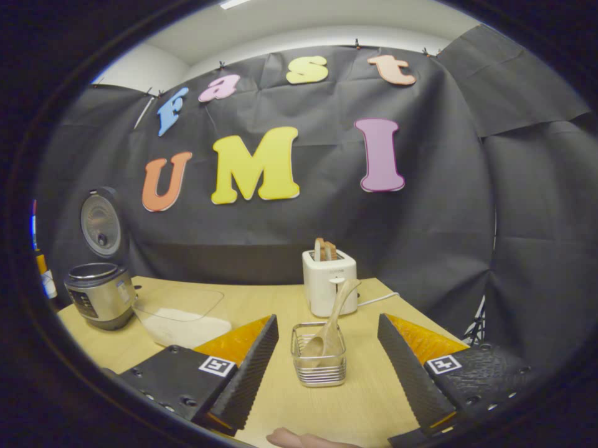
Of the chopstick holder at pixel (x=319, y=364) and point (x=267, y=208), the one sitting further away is point (x=267, y=208).
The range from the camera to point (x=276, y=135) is 704 mm.
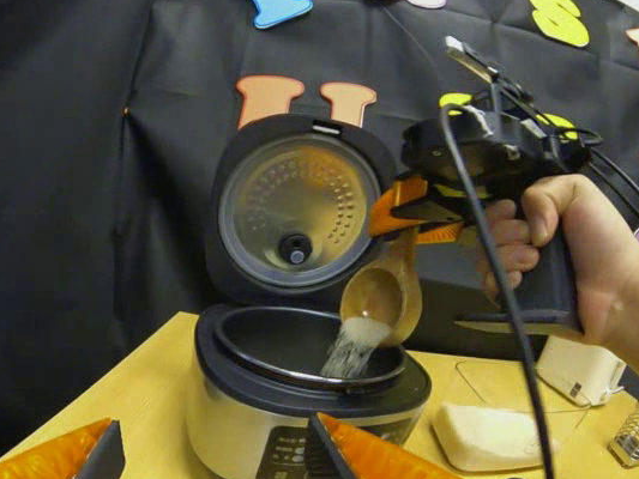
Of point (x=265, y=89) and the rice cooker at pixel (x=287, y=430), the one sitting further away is point (x=265, y=89).
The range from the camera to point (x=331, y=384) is 254 mm.
